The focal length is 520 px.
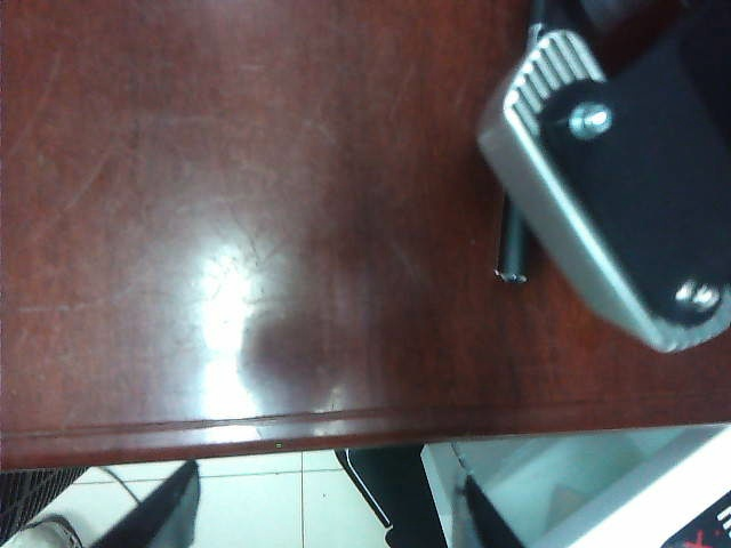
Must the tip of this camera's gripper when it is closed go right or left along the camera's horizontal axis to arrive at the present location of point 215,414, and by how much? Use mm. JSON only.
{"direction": "left", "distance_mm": 60}

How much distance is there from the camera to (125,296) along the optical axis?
221mm

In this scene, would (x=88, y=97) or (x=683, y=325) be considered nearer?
(x=683, y=325)

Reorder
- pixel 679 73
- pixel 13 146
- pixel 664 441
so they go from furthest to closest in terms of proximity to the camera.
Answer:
pixel 664 441, pixel 13 146, pixel 679 73

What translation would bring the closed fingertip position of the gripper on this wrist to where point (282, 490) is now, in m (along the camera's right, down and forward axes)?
(-0.175, 0.391, 0.943)

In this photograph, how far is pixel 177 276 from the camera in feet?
0.730

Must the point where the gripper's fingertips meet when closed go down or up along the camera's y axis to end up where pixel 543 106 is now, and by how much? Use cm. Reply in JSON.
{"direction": "up", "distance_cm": 7.0}

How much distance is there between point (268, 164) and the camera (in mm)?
225

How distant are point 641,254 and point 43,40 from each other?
241 mm

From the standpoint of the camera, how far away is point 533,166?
0.100m

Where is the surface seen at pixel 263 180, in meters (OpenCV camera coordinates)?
(-0.049, -0.041, 0.225)

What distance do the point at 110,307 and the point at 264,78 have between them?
0.118 metres

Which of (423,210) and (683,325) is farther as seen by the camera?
(423,210)

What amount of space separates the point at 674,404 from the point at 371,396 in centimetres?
14.4

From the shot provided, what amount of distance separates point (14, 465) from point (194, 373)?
82 millimetres

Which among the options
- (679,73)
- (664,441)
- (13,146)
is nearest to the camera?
(679,73)

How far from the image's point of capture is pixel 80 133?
0.717 ft

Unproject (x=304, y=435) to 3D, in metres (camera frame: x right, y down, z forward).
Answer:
(-0.031, 0.070, 0.227)

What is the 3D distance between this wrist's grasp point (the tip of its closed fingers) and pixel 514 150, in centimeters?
7.2

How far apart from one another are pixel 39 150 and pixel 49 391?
0.331ft

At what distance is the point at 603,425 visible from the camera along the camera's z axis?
0.798ft

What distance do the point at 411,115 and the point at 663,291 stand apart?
0.148 meters

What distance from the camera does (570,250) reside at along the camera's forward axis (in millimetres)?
107

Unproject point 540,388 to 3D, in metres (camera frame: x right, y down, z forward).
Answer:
(0.076, 0.052, 0.239)

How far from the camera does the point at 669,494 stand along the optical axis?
10.09 inches

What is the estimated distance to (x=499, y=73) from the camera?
0.764ft
